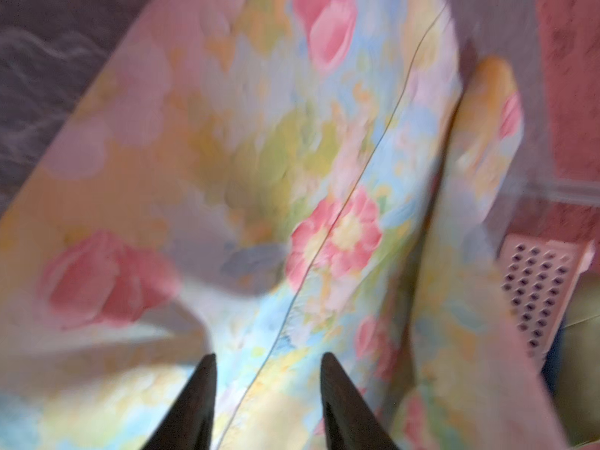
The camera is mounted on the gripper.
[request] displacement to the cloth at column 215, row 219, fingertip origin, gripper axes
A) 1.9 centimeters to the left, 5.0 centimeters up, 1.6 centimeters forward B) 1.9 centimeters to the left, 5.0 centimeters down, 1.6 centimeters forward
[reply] A
